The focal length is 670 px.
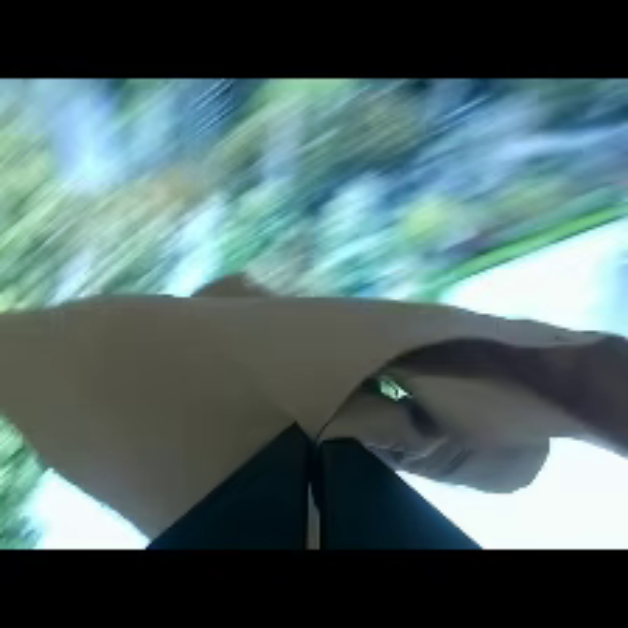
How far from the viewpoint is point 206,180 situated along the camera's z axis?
1.509 ft

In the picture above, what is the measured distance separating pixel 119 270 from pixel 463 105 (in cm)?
26.7

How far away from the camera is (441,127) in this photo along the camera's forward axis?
474mm

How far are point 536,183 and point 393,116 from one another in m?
0.109

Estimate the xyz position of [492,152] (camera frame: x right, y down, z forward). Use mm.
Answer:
(139, -120, 469)

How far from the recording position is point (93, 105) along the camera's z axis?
0.474 m

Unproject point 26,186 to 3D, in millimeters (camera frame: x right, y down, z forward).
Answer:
(-182, -95, 460)

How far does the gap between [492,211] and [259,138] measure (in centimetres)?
16.7

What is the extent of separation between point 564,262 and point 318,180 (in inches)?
6.81

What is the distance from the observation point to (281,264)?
44.4 cm

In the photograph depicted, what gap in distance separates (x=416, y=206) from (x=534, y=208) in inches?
3.15

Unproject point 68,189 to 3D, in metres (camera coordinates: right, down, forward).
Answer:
(-0.153, -0.093, 0.459)

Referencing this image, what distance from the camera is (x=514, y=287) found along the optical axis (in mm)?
439

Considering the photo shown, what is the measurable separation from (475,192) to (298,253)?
5.09 inches

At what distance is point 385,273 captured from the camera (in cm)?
44.2

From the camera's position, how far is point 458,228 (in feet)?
1.481

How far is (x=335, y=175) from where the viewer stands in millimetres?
462

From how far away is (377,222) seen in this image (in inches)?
17.80
